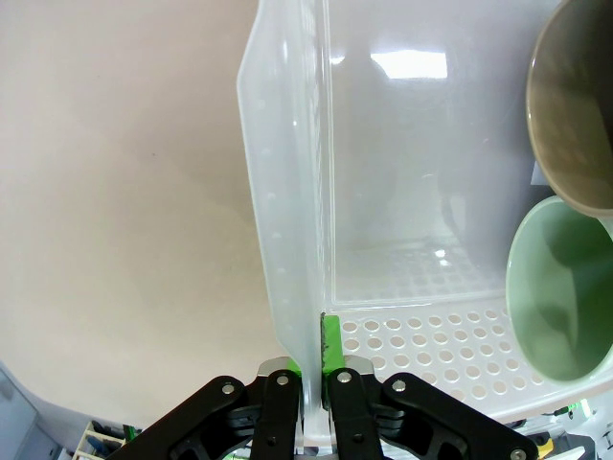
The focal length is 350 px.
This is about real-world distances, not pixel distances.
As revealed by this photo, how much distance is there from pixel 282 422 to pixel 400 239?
0.124 meters

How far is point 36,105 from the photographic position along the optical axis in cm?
15.0

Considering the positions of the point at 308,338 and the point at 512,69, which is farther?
the point at 512,69

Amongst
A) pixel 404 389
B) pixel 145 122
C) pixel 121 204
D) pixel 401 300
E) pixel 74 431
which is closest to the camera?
pixel 404 389

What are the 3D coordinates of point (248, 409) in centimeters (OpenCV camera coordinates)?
(-1.6, 5.0, 9.0)

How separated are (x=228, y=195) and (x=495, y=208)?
141mm

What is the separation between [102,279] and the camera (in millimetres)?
214

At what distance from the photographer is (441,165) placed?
0.157 meters

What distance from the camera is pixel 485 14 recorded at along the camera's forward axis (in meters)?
0.117

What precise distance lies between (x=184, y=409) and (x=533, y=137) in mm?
182

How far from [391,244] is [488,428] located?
121 millimetres

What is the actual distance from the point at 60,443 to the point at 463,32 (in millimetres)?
5069

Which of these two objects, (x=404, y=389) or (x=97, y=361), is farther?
(x=97, y=361)

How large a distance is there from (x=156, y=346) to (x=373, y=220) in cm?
19.2

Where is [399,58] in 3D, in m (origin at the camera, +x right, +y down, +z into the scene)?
(0.041, -0.076, 0.134)

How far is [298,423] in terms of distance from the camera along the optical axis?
87 mm

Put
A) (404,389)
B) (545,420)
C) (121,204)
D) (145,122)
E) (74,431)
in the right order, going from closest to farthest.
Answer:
(404,389), (145,122), (121,204), (545,420), (74,431)

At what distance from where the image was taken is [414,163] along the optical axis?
159mm

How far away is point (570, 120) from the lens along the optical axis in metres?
0.134

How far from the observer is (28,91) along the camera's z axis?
0.145 meters

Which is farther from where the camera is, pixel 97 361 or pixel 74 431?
pixel 74 431

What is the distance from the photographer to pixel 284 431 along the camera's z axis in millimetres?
76

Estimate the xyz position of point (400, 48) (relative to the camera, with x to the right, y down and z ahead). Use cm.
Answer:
(4.1, -8.0, 13.1)
